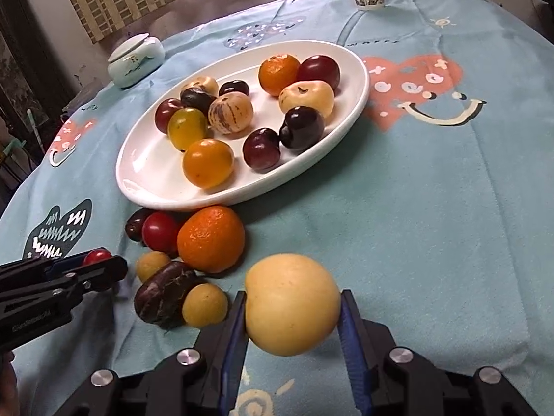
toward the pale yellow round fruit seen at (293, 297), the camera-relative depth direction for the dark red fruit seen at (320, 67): closer
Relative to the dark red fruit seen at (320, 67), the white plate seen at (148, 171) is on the left in the image.
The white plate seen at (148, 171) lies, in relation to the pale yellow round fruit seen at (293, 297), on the left side of it in the image.
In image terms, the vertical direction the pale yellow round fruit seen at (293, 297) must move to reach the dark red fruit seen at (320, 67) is up.
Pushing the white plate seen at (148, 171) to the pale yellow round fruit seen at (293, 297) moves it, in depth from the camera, closer
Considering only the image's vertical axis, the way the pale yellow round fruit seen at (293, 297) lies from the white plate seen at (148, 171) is down.
